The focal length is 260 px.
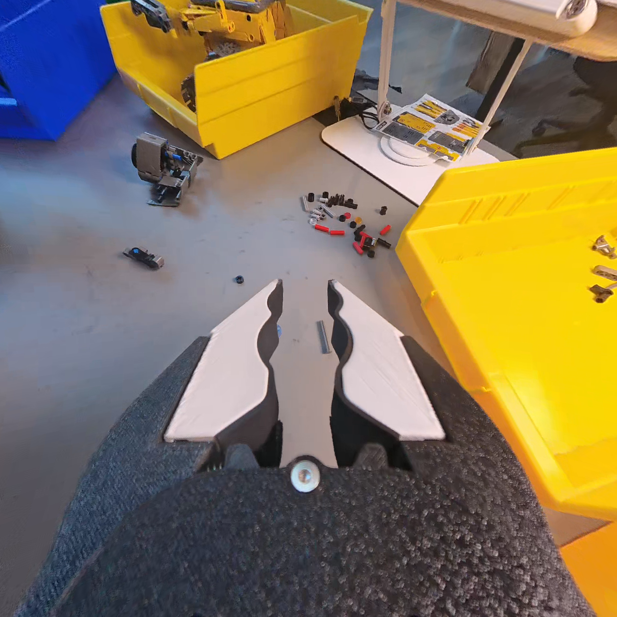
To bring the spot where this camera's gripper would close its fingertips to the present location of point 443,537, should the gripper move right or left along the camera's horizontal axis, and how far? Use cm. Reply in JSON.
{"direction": "right", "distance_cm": 2.3}

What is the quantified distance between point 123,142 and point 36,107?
0.297 ft

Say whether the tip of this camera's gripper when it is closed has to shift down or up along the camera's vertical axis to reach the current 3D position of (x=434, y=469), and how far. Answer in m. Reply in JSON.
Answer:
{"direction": "down", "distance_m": 0.049}

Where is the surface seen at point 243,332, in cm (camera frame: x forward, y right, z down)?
(9.6, -2.4, 0.9)

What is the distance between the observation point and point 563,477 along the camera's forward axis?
5.61 inches

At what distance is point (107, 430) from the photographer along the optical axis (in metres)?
0.192

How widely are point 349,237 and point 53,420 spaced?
1.000 ft

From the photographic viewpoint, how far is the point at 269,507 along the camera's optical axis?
47 millimetres

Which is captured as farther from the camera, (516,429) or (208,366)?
(516,429)

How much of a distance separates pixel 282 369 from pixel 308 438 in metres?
0.057

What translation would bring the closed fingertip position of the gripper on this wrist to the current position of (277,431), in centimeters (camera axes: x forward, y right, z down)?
(4.3, -2.3, 10.7)

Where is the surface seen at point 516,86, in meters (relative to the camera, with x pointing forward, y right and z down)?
(2.014, 1.622, -1.729)

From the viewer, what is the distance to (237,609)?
0.121 ft

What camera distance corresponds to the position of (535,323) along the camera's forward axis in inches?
9.56

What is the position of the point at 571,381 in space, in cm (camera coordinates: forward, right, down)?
(21.8, 22.1, 6.2)

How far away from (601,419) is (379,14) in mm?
4004

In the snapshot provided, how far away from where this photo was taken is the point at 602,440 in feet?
0.646

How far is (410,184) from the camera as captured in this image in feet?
1.095

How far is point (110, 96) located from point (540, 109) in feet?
8.739

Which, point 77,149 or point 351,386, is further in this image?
point 77,149

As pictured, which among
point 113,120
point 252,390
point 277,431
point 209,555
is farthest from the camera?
point 113,120

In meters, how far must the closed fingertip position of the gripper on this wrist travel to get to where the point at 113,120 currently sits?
0.459

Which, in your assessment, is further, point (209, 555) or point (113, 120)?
point (113, 120)

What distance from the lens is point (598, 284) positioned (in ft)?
0.877

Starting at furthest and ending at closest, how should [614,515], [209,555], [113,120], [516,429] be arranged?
[113,120] > [516,429] > [614,515] > [209,555]

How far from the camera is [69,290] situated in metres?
0.246

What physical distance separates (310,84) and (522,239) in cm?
34.1
